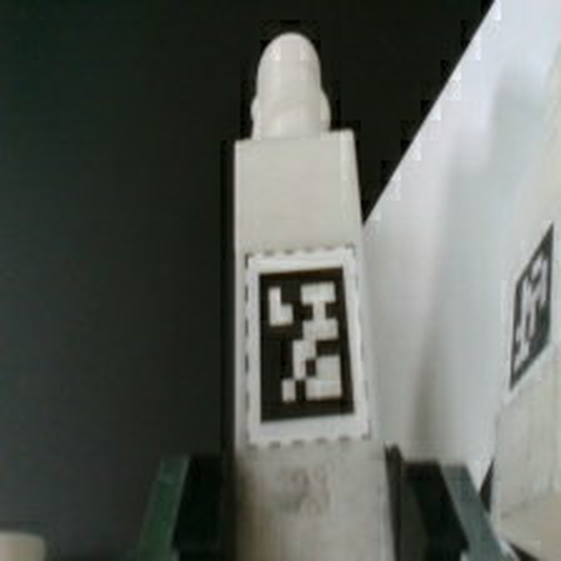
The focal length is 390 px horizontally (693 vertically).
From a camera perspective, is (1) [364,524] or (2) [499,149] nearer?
(1) [364,524]

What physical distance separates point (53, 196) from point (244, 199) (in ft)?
0.242

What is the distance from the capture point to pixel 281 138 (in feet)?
0.333

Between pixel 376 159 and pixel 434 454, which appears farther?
pixel 376 159

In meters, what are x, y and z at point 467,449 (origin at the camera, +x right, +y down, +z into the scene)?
(0.050, 0.027, 0.110)

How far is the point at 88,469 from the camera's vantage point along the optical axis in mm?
107

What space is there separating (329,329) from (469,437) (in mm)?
51

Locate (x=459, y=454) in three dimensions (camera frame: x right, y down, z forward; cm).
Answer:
(4.8, 2.8, 11.0)

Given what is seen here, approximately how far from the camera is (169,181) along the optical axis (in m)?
0.132

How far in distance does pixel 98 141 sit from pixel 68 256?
2.6 cm

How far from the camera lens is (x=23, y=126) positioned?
137 millimetres

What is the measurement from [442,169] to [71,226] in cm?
12.2

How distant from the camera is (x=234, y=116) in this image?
140mm

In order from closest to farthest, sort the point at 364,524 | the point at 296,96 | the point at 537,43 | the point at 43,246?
the point at 364,524, the point at 296,96, the point at 43,246, the point at 537,43

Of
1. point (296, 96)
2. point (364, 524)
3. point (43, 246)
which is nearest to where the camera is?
point (364, 524)

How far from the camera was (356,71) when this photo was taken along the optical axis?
146 mm

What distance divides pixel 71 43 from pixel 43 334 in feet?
0.217

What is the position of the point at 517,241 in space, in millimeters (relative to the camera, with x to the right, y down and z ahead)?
(72, -6, 122)

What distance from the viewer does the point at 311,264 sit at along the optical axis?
9.2cm

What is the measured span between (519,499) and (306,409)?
52 mm

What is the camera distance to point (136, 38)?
0.149 meters

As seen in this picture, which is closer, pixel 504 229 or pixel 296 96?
pixel 296 96

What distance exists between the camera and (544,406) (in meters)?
0.089
